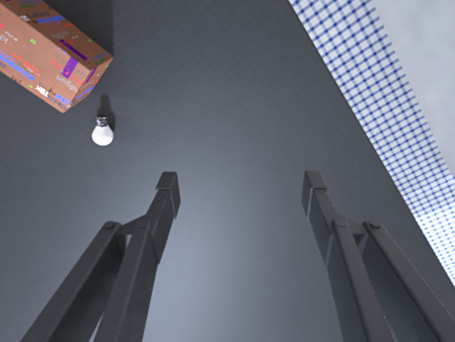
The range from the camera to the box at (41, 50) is 0.256 m.
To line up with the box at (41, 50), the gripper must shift left.
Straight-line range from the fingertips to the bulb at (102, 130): 0.236 m.
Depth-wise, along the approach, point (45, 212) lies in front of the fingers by 0.193 m.
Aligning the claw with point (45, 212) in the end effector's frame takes 0.293 m left and 0.182 m down.
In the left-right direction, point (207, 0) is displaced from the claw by 0.033 m left.
